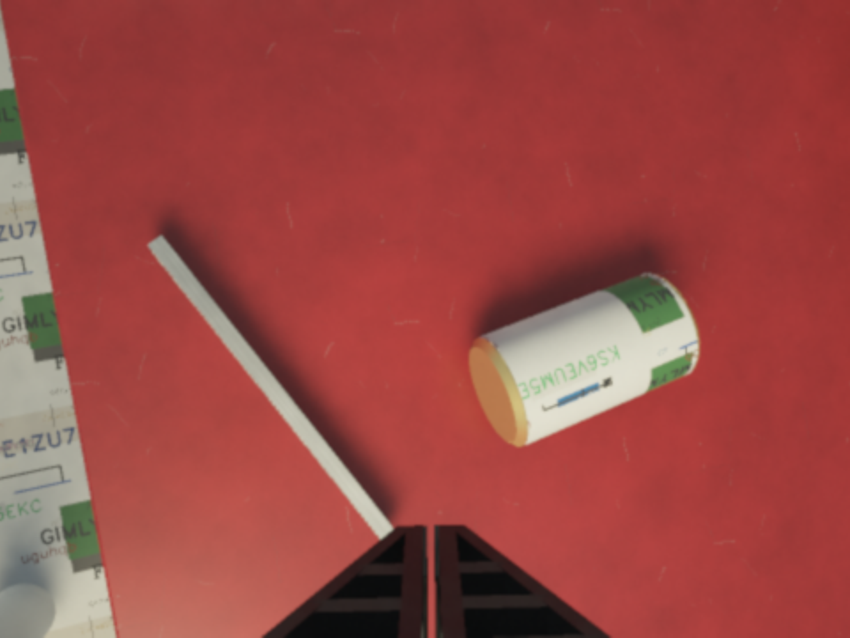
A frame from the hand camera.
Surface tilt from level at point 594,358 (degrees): 1
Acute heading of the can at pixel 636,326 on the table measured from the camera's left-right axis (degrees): 21
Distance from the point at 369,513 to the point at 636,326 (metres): 0.18
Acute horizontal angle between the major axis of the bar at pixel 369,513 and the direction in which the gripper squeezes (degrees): 52
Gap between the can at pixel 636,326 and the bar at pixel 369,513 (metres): 0.08
